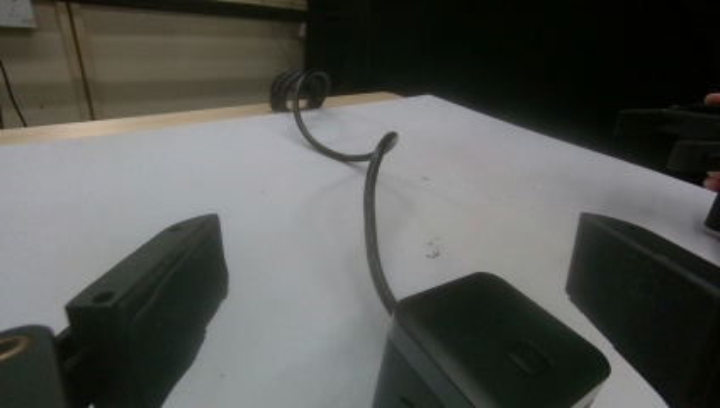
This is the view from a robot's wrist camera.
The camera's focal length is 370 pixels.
(1) Camera distance of the spot at pixel 355,221 (inches)? Roughly is fine.
Solution: 11
(2) Depth reading at the spot at pixel 618,317 (inches)? Roughly is fine.
Solution: 3
(3) Which sits in front relative to the camera, the spot at pixel 449,349 or the spot at pixel 659,294?
Solution: spot at pixel 659,294
(4) Can you estimate how far the spot at pixel 659,294 is from the spot at pixel 330,147 (inches)? Roughly is fine.
Solution: 14
(5) From where this photo was taken, how far away is the spot at pixel 255,87 (inches)? Roughly is fine.
Solution: 69
